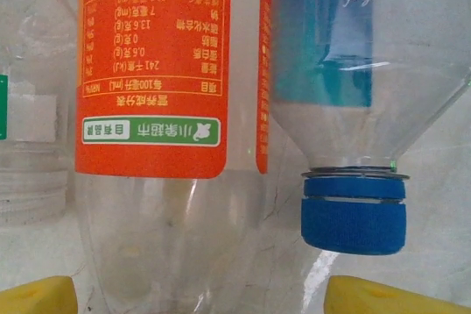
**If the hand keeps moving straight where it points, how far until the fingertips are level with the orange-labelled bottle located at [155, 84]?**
1.2 cm

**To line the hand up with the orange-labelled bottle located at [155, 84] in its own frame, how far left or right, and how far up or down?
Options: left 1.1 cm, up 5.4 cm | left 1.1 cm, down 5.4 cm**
left 1.1 cm, up 5.4 cm

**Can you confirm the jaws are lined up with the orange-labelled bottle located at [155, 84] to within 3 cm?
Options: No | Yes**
No

